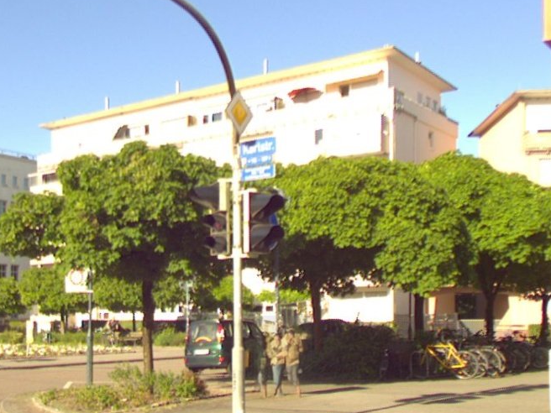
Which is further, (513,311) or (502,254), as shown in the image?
(513,311)

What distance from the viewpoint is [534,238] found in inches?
1037

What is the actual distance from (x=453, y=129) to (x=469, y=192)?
132ft

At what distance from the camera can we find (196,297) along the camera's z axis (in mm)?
44782

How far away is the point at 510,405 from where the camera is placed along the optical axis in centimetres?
1358

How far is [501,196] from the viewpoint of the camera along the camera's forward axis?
86.2ft

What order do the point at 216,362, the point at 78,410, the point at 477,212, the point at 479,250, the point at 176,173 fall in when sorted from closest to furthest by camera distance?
the point at 78,410
the point at 176,173
the point at 479,250
the point at 216,362
the point at 477,212

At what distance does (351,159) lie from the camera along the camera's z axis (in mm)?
20601

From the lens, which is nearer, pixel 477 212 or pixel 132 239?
pixel 132 239

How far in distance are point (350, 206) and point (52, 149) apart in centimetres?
5817

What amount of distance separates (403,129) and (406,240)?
1533 inches

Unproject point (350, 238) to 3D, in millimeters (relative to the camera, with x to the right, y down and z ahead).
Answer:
(1650, 740, 19667)

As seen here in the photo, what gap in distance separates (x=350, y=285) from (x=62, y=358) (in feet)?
49.3

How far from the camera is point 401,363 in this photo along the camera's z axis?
69.4 ft

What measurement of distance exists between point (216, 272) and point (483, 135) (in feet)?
169

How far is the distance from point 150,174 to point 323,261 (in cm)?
820

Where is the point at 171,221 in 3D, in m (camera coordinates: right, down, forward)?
(-1.74, 0.23, 14.04)

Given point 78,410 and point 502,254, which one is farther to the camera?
point 502,254

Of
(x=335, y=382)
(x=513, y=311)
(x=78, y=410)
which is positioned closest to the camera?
(x=78, y=410)

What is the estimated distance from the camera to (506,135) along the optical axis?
6134 centimetres

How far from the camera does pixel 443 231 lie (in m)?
20.5

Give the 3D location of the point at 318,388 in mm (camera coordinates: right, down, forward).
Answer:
(894, 3689, 17625)

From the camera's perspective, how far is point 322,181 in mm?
19977
